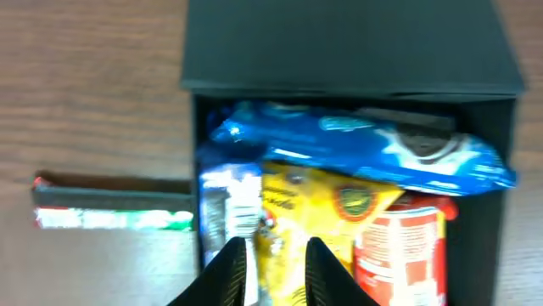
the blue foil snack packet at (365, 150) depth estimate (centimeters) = 15.9
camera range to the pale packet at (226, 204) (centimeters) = 14.8
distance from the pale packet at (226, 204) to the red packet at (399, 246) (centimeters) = 11.8
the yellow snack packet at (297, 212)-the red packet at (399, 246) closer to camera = yellow snack packet
